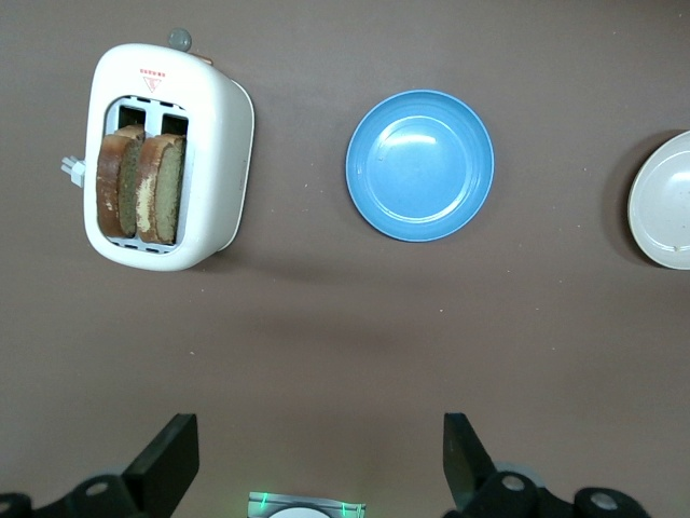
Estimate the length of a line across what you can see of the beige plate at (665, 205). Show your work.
Physical size ≈ 16.6 cm
Edges: (658, 148), (658, 263)
Size in the image = 263 - 148 = 115 px
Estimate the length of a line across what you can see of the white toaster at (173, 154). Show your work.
Physical size ≈ 18.6 cm
Edges: (87, 140), (250, 167)
Size in the image = √((250 - 87)² + (167 - 140)²) = 165 px
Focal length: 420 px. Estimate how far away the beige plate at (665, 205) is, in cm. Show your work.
Depth = focal length · physical size / size in the image = 420 · 16.6 / 115 = 60.6 cm
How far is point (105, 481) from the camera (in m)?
0.106
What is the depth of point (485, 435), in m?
0.680
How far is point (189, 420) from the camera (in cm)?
14.3
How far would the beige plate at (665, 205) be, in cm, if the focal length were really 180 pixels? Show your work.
Depth = focal length · physical size / size in the image = 180 · 16.6 / 115 = 26.0 cm
